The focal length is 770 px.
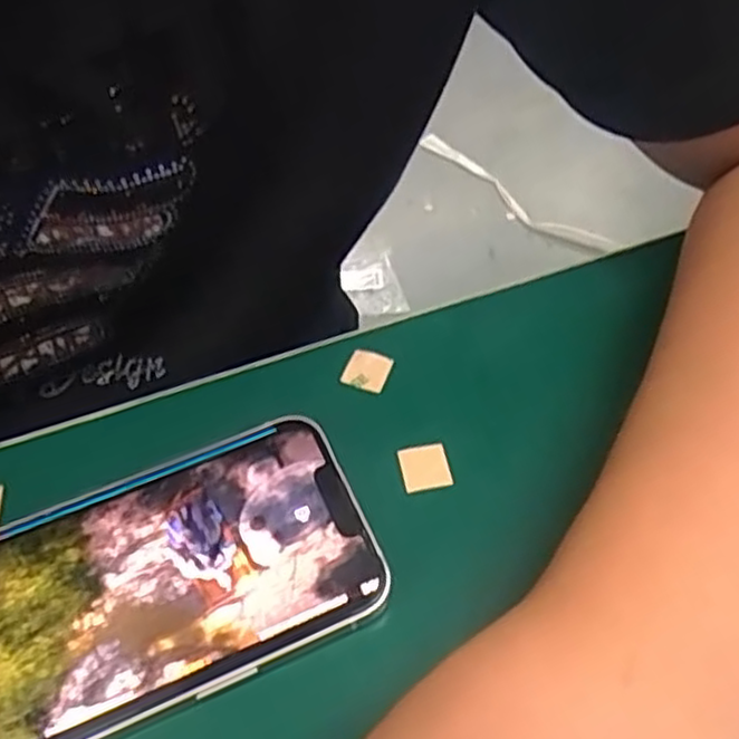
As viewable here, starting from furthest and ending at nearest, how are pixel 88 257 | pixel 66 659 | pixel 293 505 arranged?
1. pixel 88 257
2. pixel 293 505
3. pixel 66 659

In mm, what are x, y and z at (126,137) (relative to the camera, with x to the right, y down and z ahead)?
(-66, -63, 210)

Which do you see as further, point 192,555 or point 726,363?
point 192,555

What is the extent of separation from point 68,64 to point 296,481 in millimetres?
131

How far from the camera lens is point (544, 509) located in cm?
23.8

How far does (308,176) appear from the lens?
0.785ft

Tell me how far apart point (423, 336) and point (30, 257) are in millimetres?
138

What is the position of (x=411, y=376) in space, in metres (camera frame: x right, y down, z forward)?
(0.015, 0.003, 0.272)

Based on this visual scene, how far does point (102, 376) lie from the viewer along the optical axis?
305 mm

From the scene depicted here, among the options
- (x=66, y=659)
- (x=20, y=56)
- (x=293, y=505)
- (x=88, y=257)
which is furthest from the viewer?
(x=88, y=257)

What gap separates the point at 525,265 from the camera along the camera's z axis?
135.1 cm

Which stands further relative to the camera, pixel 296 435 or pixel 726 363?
pixel 296 435

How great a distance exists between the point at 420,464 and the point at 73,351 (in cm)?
14.0

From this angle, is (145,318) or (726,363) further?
(145,318)

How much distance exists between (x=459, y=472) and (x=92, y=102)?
153 millimetres

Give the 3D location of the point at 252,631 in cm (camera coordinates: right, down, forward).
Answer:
(-3.2, 7.1, 20.9)

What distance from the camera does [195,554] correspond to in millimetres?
224

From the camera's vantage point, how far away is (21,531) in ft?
0.760

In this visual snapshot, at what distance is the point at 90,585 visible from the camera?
0.219 metres

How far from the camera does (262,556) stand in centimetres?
22.3

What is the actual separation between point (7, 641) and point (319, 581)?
8.7 centimetres

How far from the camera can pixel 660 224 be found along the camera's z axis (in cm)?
141.7

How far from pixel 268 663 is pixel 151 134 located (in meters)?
0.148
